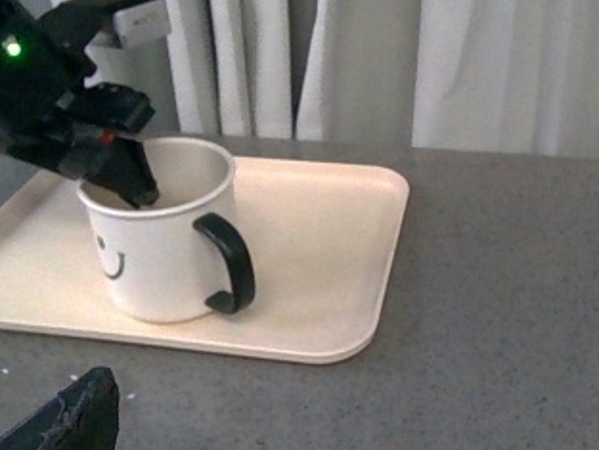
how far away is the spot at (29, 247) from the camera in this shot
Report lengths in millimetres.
576 millimetres, roughly.
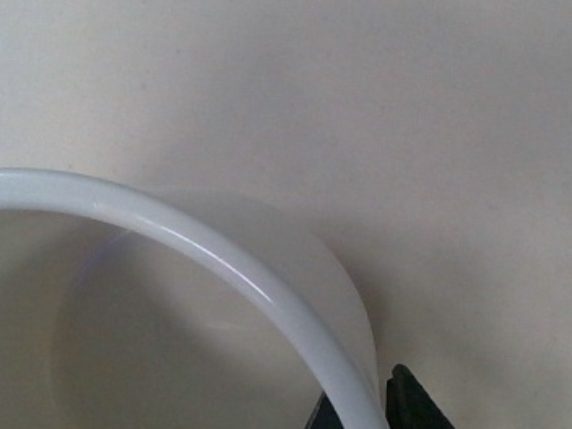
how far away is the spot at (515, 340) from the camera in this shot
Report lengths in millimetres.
159 millimetres, roughly.
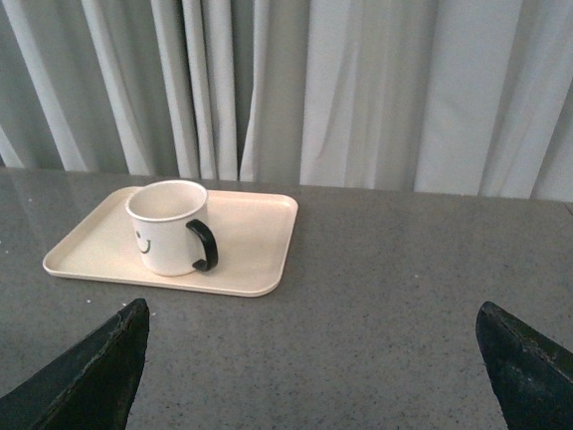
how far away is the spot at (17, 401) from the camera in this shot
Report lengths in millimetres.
63 millimetres, roughly.
